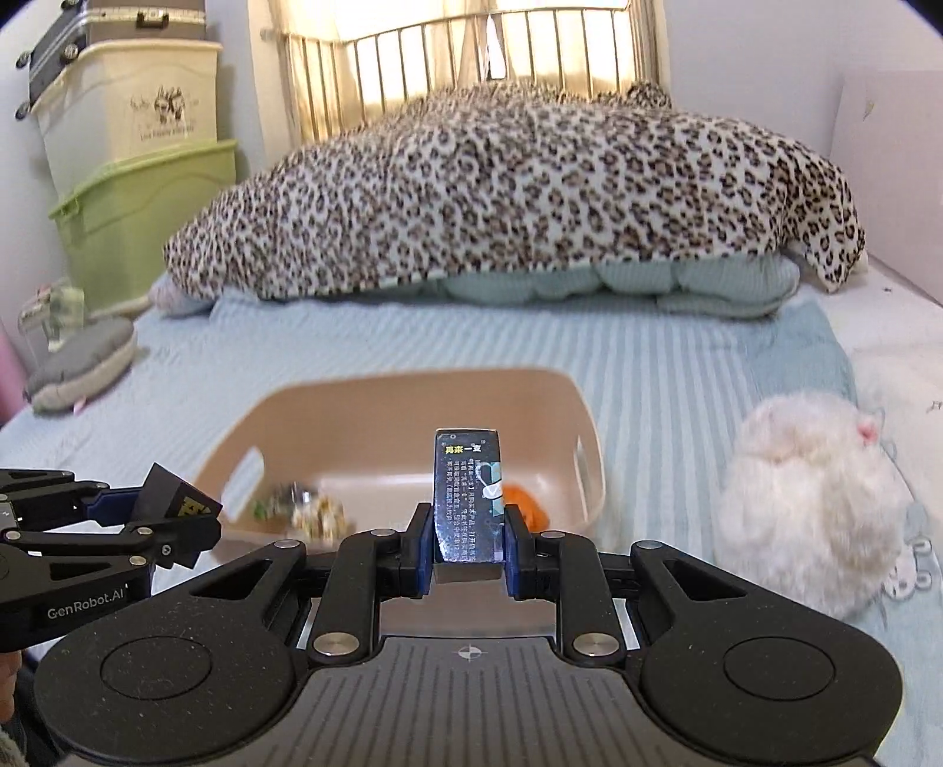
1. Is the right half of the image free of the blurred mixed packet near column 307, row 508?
yes
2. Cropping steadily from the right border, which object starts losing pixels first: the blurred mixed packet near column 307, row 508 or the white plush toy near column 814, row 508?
the white plush toy
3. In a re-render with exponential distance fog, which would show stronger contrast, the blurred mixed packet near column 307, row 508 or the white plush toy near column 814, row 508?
the white plush toy
